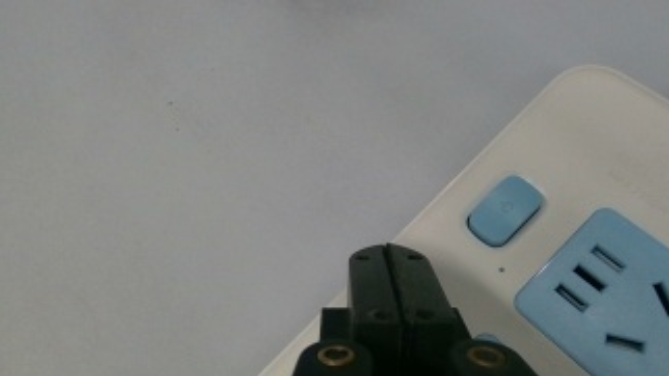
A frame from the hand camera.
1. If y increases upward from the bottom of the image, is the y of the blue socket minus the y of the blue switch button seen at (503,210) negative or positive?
Negative
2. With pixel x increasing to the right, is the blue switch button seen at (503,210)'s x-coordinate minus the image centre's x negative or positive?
Positive
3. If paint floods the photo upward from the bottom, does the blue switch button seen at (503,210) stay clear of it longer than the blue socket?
Yes
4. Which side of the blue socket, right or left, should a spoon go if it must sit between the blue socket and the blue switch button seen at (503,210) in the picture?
Left
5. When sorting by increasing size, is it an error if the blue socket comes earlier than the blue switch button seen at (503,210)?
Yes
